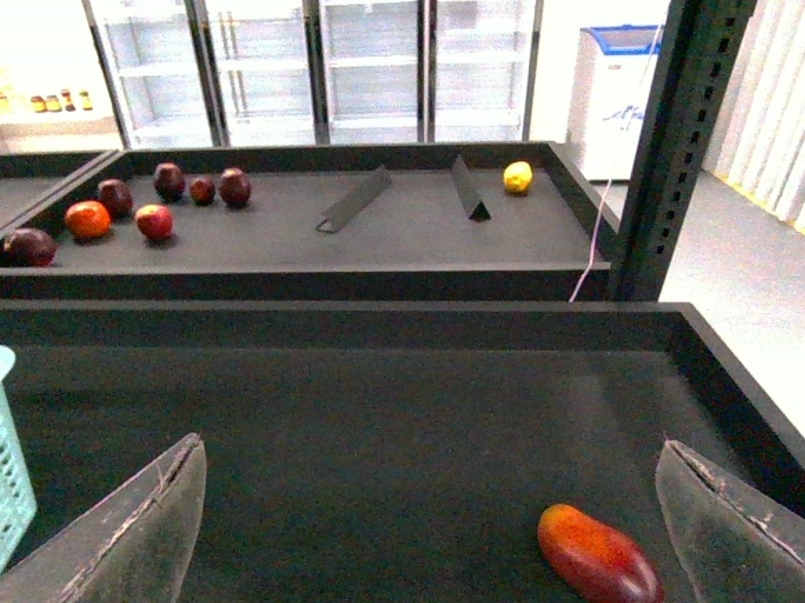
The side of the gripper that the elongated orange-red fruit is on is the right.
In my own camera frame, to point at the elongated orange-red fruit I have to go down.
Counting only the direction the gripper points, the elongated orange-red fruit is ahead of the jaw tips by 23.2 cm.
